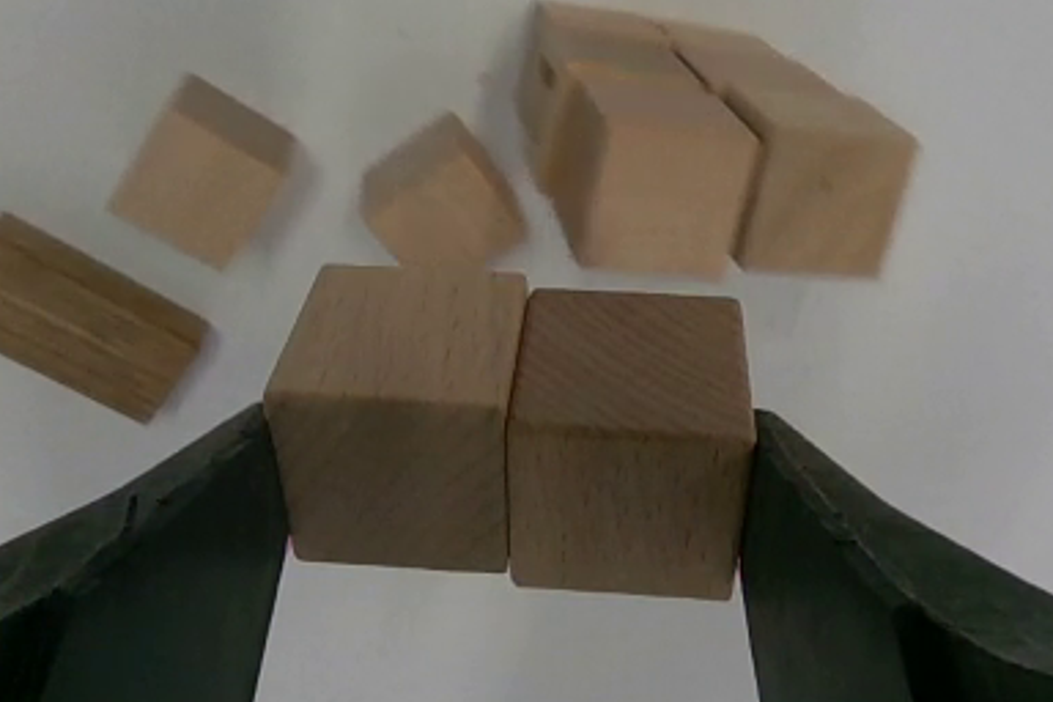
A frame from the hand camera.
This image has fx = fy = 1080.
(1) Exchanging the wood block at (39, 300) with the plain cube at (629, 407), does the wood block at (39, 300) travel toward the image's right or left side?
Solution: right
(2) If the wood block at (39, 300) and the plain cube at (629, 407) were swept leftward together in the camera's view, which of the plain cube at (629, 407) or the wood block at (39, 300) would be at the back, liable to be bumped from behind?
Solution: the plain cube
